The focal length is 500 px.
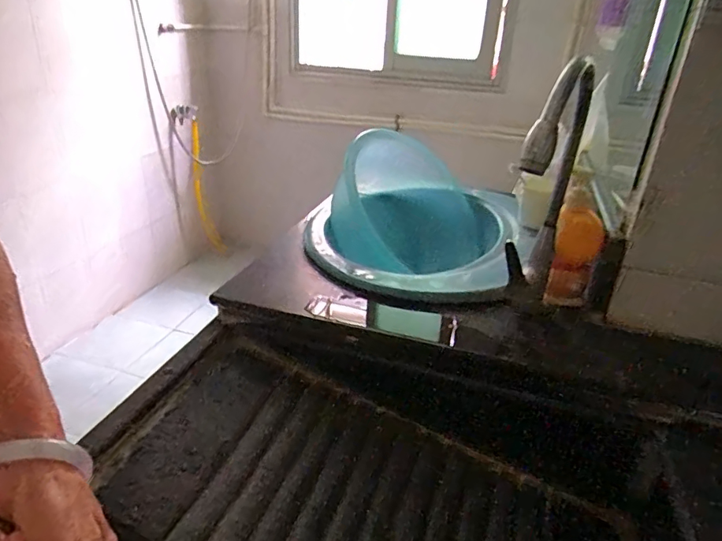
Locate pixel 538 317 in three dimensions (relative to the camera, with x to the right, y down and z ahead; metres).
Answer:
(0.229, 0.060, 0.650)

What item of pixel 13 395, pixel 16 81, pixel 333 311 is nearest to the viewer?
pixel 13 395

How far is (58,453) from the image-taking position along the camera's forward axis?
29.5cm

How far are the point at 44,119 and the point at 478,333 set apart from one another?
75.25 inches

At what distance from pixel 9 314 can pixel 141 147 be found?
192.7cm

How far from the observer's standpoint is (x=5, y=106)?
1820 millimetres

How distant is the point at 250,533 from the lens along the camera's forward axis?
496mm

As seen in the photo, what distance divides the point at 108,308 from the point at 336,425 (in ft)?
5.942

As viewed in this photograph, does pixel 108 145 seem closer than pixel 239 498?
No

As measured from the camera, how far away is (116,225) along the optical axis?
82.00 inches

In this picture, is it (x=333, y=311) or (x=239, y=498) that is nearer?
(x=239, y=498)

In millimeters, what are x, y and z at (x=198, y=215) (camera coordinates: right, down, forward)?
(-714, -240, 2199)

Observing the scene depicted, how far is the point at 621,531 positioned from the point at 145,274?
6.587 feet

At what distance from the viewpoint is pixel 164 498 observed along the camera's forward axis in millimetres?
496

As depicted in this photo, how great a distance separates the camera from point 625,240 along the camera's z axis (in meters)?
0.639

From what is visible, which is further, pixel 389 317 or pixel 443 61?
pixel 443 61

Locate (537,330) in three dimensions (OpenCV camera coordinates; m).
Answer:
(0.226, 0.076, 0.646)

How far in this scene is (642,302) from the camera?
0.647 metres

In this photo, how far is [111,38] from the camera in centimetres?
182.1

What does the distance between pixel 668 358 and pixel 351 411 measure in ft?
1.272

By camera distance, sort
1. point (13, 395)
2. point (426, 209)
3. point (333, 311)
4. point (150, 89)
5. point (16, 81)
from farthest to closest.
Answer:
point (150, 89), point (16, 81), point (426, 209), point (333, 311), point (13, 395)

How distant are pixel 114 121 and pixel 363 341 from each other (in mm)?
1762

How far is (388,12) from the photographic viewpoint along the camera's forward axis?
1953 millimetres
